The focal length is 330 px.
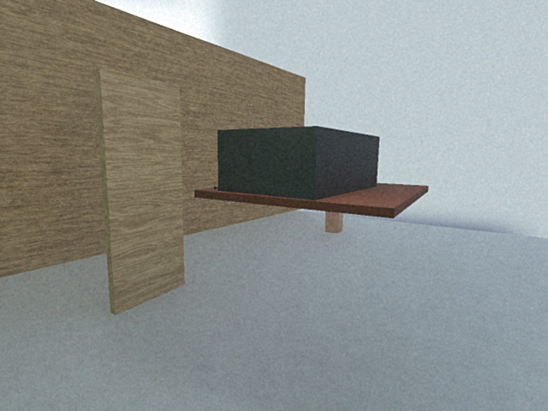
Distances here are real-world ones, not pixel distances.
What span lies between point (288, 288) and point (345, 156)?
171.7cm

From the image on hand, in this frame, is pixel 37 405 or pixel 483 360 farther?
pixel 483 360

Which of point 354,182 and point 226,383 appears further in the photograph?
point 226,383

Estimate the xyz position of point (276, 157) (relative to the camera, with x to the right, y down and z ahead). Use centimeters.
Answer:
(1.0, -15.2, 105.7)

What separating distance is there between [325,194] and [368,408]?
0.994 m

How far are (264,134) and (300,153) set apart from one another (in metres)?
0.152

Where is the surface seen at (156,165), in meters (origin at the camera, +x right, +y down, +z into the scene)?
(-0.838, -0.283, 2.352)

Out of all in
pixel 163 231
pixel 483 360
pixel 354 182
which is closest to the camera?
pixel 354 182

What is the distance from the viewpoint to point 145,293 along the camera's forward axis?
2.375 m

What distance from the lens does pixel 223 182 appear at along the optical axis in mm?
1200

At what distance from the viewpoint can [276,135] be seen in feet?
3.435

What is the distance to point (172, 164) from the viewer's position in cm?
247.9

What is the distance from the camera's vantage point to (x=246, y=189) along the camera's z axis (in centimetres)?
114.5

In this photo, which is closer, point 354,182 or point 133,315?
point 354,182

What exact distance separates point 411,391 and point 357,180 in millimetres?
1025

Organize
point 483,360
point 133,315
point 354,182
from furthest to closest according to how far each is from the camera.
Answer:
point 133,315, point 483,360, point 354,182

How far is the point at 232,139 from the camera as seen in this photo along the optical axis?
1.153m

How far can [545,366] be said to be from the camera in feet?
5.622

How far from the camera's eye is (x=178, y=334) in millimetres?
1963

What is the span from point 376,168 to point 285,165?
58.8 cm

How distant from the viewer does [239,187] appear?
1161mm

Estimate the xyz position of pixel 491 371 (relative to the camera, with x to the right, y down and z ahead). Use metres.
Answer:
(1.099, 0.836, 1.666)

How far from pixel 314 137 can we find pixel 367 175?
1.605 feet
